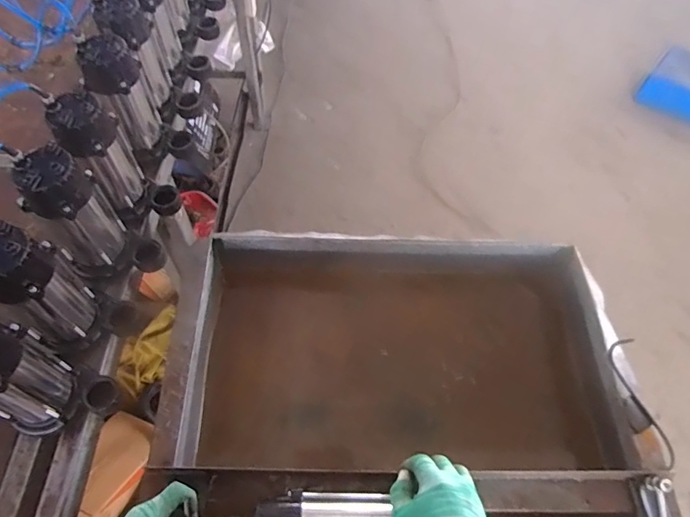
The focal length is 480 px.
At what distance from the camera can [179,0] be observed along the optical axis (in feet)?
3.807

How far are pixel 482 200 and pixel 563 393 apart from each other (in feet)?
4.207

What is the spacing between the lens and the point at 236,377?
92.5 cm

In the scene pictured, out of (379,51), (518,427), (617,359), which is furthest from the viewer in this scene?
(379,51)

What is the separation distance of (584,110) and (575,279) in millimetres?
1666

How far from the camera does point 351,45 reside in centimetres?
240.7

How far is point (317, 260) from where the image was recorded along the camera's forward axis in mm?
990

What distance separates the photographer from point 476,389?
3.107ft

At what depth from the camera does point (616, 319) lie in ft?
5.611

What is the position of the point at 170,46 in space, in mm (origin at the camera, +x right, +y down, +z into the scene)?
(-384, -459, 1080)

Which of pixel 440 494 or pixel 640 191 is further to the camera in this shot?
pixel 640 191

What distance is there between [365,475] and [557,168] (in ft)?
5.874

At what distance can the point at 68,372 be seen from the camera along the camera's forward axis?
695 mm

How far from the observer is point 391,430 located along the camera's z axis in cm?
94.7

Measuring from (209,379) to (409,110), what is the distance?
1.674 metres

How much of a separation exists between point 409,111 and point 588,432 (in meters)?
1.685

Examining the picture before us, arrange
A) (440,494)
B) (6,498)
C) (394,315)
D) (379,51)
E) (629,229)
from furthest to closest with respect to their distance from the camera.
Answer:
(379,51), (629,229), (394,315), (6,498), (440,494)

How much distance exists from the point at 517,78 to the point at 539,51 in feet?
1.023

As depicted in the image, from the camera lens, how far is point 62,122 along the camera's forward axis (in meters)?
0.740

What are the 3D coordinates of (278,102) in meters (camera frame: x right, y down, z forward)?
(-0.307, -0.691, 2.226)

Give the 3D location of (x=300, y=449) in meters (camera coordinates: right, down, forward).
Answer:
(-0.090, 0.385, 0.924)

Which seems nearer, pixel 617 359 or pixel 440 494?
pixel 440 494

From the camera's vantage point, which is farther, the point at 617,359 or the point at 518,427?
the point at 518,427
